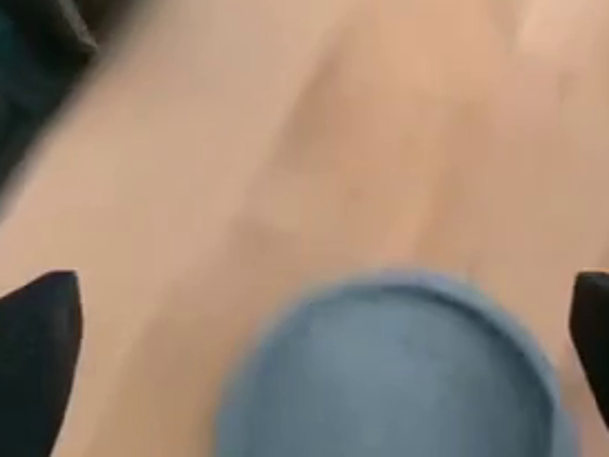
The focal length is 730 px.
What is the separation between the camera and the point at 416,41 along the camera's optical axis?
0.682 feet

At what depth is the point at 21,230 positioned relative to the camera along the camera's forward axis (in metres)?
0.189

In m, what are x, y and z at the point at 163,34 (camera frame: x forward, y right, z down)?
(0.204, -0.040, -0.056)

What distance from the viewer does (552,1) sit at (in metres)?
0.214

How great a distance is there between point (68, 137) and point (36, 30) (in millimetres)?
32

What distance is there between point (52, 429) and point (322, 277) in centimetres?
10.4

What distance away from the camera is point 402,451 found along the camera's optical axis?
128 millimetres

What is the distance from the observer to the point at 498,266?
0.638 ft

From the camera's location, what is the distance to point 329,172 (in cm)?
19.7

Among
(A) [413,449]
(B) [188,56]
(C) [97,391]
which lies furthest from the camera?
(B) [188,56]

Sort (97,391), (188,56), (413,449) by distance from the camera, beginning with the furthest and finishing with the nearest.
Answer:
1. (188,56)
2. (97,391)
3. (413,449)

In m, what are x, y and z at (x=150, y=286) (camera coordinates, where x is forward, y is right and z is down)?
(0.188, -0.040, 0.015)

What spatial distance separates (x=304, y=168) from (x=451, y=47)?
0.186 ft

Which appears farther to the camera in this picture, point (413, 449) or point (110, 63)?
point (110, 63)

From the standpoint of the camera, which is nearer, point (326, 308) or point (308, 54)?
point (326, 308)

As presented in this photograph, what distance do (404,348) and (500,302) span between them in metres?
0.069

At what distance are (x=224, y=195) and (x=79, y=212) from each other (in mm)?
39

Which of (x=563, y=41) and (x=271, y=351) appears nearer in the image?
(x=271, y=351)

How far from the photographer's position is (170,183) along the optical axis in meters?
0.194

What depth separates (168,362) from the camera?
0.603 ft

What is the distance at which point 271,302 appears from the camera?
0.619 ft

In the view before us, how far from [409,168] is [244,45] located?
5.8 cm

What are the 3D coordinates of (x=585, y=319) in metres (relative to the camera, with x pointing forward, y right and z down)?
(0.107, 0.040, 0.013)
